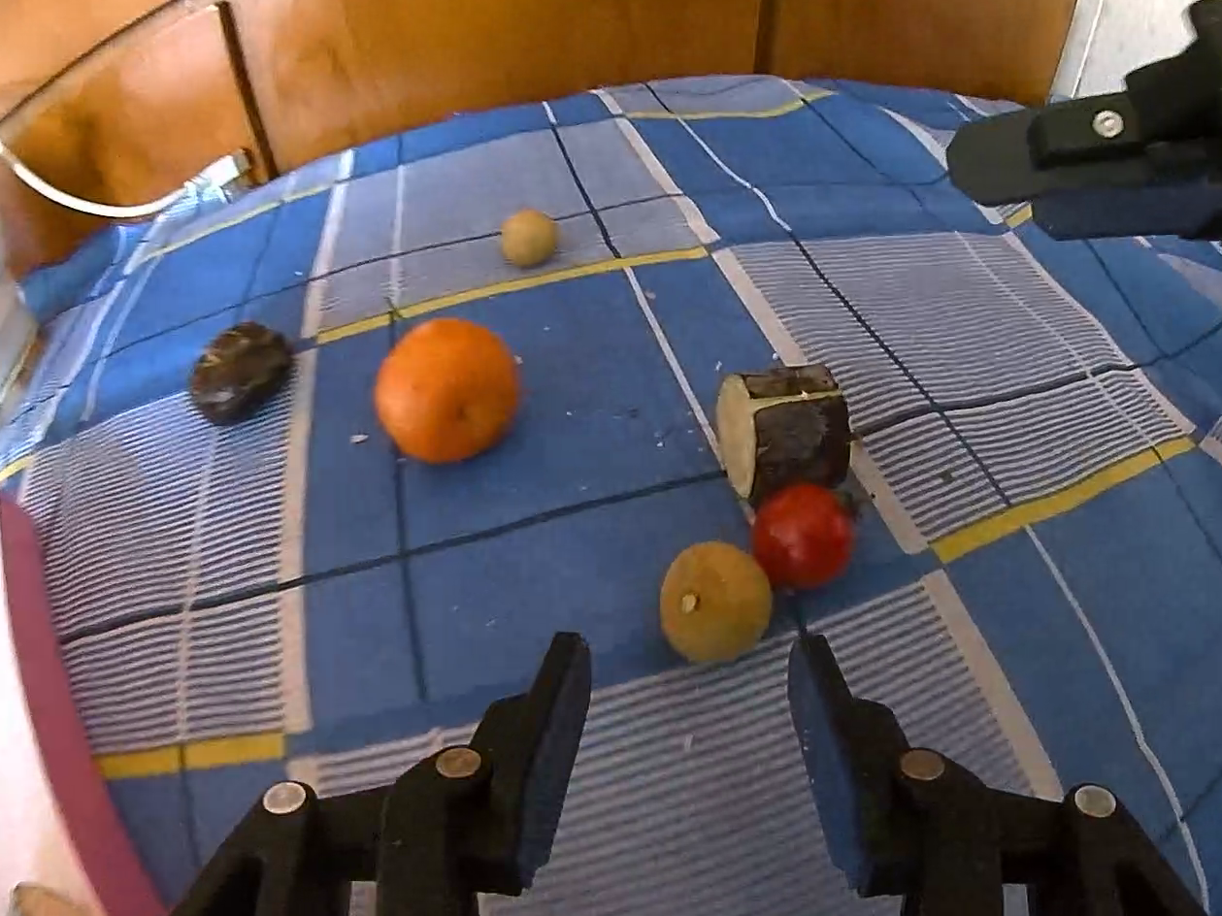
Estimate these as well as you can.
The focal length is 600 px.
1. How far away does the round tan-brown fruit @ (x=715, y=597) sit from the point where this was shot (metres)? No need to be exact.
around 0.12 m
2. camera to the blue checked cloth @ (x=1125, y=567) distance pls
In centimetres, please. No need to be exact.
around 15 cm
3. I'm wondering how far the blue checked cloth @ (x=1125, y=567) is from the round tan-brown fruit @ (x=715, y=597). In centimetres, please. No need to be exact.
around 14 cm
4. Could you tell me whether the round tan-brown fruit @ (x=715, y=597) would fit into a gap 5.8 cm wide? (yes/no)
yes
